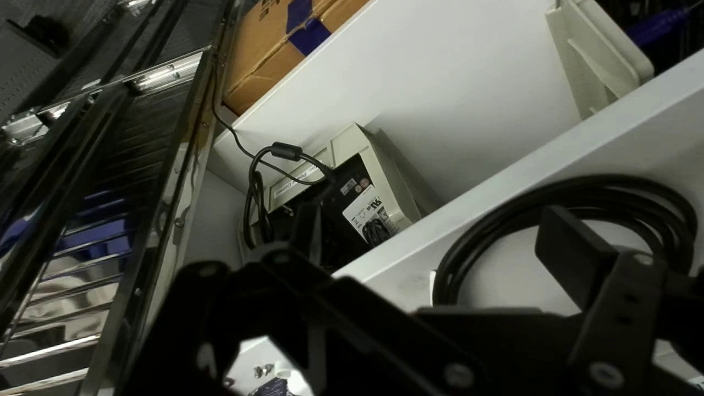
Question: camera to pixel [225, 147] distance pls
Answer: ~558 millimeters

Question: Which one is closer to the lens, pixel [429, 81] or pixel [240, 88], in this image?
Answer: pixel [429, 81]

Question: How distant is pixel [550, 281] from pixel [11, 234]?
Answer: ~563 millimeters

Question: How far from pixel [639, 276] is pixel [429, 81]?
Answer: ~453 millimeters

